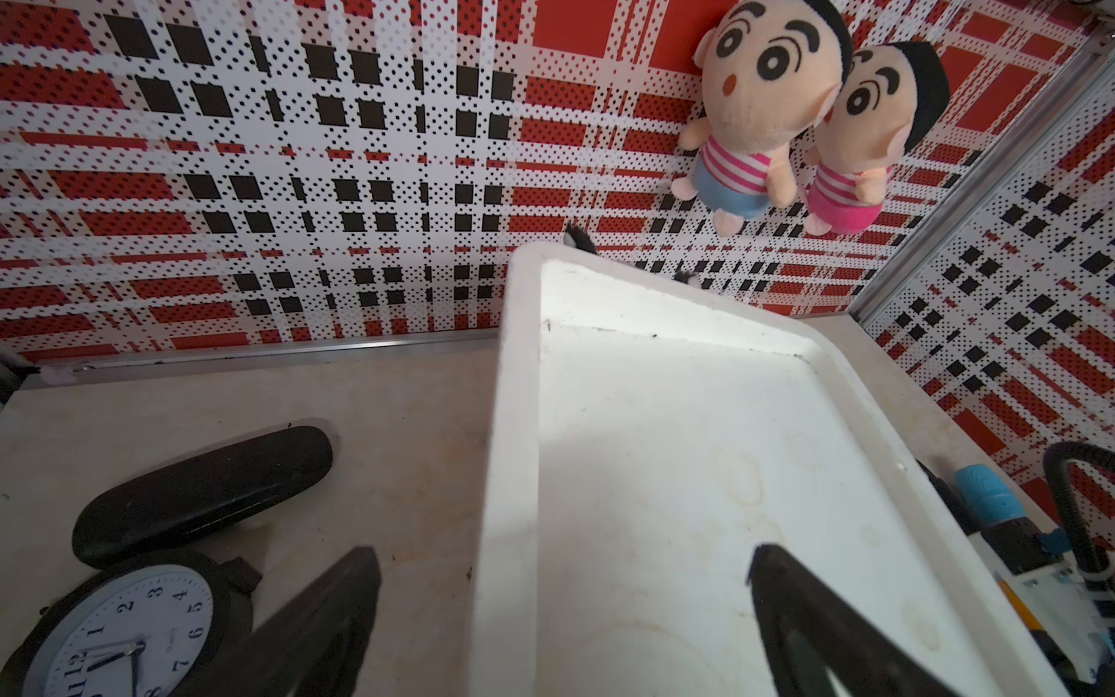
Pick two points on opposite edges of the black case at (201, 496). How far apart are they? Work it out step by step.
True size ≈ 5.8 cm
Opposite edges: (188, 458), (214, 531)
Apparent size = √((214 − 188)² + (531 − 458)²) = 77 px
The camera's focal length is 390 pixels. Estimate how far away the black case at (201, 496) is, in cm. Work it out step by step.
Depth = focal length × true size ÷ apparent size = 390 × 5.8 ÷ 77 = 29.4 cm
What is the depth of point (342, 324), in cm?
46.3
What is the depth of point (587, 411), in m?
0.152
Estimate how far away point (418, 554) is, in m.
0.321
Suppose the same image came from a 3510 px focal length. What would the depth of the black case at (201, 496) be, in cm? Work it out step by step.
Depth = focal length × true size ÷ apparent size = 3510 × 5.8 ÷ 77 = 264.4 cm
